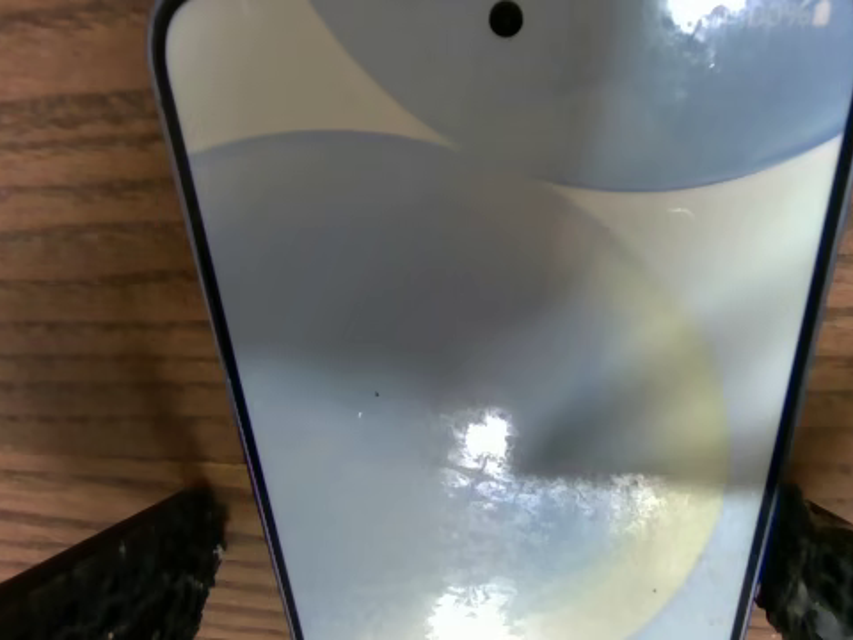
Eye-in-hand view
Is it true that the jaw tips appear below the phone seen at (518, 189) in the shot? Yes.
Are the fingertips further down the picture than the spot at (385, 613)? No.
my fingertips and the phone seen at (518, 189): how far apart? 5.7 cm.
